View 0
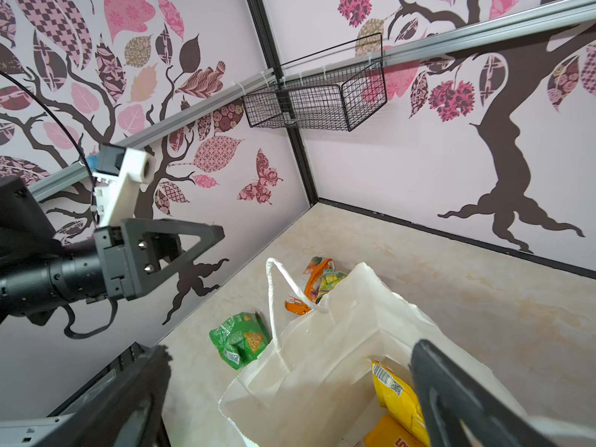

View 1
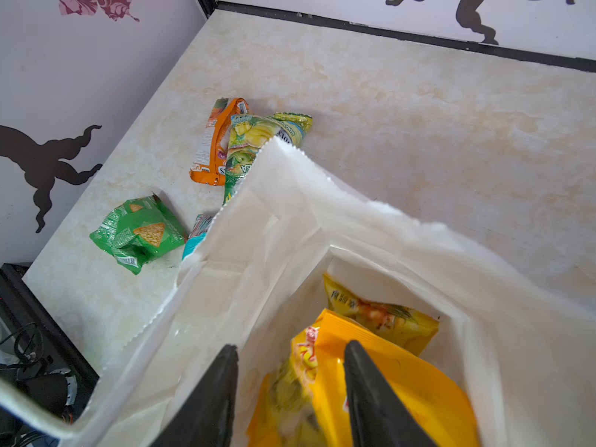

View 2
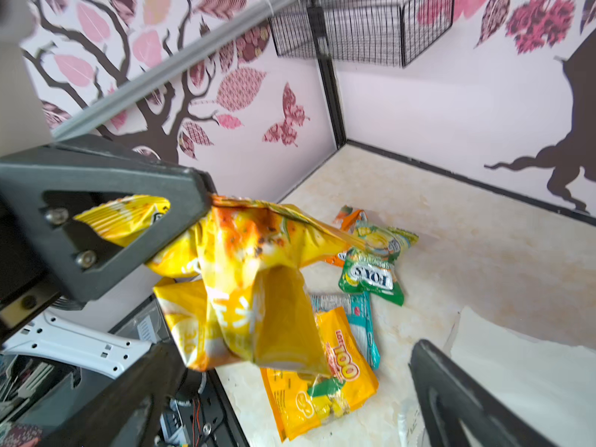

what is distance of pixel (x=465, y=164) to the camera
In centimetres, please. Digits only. 65.6
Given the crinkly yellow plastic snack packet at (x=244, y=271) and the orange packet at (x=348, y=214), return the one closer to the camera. crinkly yellow plastic snack packet
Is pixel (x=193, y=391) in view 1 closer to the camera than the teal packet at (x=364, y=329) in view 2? Yes
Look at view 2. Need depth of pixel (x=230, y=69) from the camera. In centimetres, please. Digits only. 61.5
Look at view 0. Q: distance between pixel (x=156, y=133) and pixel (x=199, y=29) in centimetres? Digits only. 28.0
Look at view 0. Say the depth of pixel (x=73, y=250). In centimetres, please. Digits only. 24.8
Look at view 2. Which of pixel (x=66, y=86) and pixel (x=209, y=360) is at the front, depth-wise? pixel (x=209, y=360)
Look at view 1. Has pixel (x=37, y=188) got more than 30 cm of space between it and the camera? Yes
